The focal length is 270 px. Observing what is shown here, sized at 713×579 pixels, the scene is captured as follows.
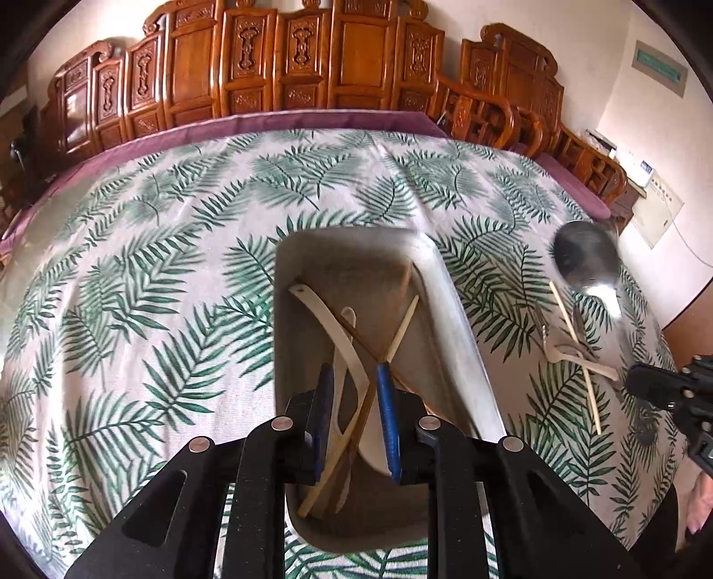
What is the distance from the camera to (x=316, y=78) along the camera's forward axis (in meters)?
0.810

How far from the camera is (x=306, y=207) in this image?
11.89 inches

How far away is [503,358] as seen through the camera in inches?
8.49

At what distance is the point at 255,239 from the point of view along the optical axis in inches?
10.40

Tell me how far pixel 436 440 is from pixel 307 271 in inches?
7.00

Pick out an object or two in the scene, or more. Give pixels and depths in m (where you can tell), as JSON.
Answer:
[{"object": "palm-leaf tablecloth", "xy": [156, 276], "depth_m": 0.221}, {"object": "wall-mounted electrical box", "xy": [657, 213]}]

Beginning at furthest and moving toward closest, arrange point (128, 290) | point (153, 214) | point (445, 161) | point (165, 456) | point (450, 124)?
1. point (450, 124)
2. point (445, 161)
3. point (153, 214)
4. point (128, 290)
5. point (165, 456)

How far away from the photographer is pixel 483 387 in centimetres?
14.7

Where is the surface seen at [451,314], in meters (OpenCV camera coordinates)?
(0.067, 0.008, 0.184)

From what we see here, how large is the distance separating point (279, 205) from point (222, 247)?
8.8 centimetres

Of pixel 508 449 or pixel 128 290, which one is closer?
pixel 508 449

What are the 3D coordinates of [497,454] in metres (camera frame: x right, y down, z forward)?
(0.042, 0.045, 0.064)

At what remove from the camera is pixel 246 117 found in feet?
2.615

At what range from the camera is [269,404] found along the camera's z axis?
175 mm

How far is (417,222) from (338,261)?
0.440 feet

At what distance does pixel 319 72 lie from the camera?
79.2 centimetres

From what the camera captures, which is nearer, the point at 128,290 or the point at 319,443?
the point at 319,443

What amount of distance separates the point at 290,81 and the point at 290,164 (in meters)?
0.817
